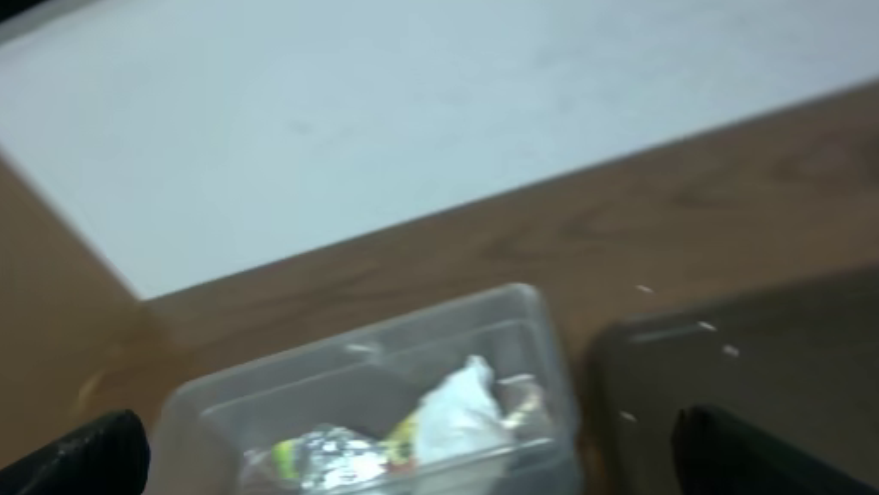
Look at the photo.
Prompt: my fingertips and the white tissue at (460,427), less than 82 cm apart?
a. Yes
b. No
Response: a.

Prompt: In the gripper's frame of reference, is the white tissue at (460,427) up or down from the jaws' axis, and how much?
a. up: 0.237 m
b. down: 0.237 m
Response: b.

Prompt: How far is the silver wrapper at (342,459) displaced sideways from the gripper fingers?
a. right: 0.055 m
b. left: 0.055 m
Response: b.

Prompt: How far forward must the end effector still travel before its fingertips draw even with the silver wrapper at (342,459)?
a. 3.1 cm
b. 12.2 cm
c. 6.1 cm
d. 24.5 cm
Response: d.

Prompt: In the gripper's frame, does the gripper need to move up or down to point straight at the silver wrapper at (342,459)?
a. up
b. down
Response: b.

